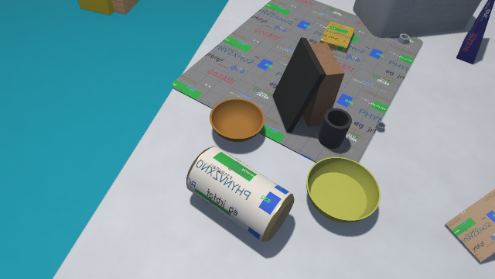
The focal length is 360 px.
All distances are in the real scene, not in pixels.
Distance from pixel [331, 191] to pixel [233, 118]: 18.4 centimetres
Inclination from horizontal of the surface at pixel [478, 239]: 35 degrees
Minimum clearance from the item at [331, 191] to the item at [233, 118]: 9.1 centimetres
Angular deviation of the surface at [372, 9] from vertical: 0 degrees
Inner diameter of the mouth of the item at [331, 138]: 3.1 centimetres
